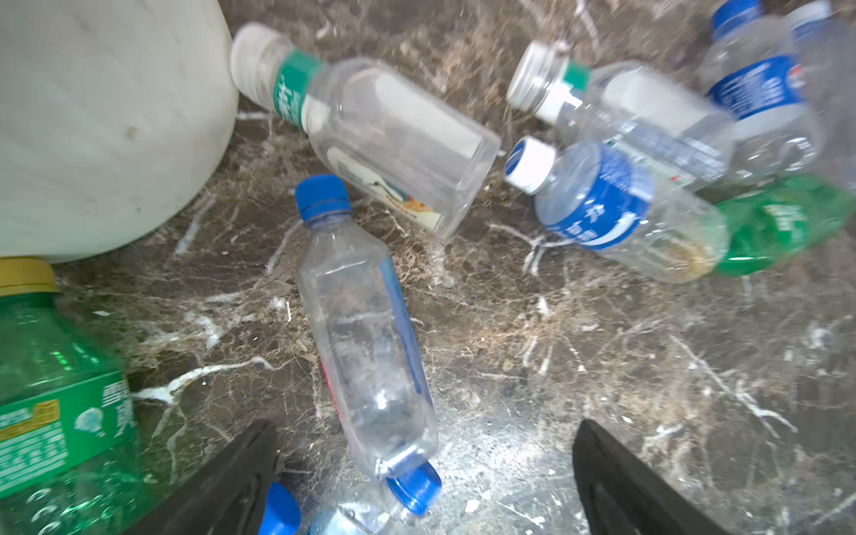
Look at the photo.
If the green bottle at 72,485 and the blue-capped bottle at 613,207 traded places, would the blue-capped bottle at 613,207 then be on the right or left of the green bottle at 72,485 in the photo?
Left

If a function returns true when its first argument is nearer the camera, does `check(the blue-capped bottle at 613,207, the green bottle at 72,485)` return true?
No

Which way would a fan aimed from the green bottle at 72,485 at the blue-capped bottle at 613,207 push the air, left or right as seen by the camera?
Right

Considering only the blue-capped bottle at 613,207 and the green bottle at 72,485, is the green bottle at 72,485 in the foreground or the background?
The foreground

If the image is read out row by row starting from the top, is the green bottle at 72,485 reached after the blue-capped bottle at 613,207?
Yes

